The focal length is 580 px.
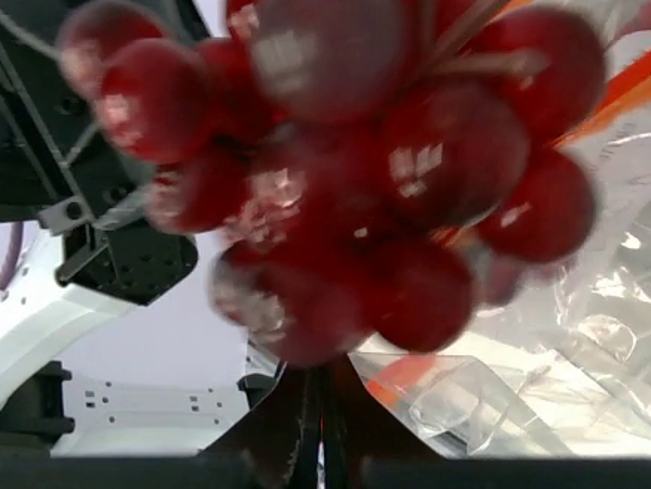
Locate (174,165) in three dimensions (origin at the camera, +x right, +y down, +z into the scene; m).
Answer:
(-0.029, -0.015, 0.111)

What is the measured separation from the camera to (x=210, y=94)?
0.338ft

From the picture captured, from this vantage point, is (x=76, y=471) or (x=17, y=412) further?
(x=17, y=412)

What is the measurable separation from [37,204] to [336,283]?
22.6 cm

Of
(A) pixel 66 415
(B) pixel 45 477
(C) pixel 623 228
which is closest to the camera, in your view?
(B) pixel 45 477

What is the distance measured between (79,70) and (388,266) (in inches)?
2.55

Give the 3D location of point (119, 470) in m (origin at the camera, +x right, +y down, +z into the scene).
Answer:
(-0.012, 0.013, 0.033)

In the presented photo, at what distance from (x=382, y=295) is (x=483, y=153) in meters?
0.031

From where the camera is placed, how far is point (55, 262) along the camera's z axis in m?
0.329

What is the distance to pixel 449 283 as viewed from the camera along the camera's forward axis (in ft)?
0.357

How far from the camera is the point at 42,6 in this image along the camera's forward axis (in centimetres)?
16.1

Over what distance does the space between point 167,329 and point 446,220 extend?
2.818 ft

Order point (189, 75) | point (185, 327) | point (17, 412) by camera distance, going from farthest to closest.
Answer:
point (185, 327)
point (17, 412)
point (189, 75)

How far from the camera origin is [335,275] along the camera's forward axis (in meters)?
0.106

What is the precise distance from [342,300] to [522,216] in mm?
37

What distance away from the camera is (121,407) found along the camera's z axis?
20.49 inches

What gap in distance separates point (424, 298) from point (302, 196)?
1.15 inches

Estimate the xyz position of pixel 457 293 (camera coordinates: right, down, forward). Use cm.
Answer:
(2.5, 0.9, 10.9)

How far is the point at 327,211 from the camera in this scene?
10.4cm

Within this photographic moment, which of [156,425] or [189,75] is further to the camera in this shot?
[156,425]

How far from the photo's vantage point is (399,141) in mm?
100

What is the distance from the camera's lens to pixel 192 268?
0.336 metres

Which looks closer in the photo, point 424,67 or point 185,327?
point 424,67
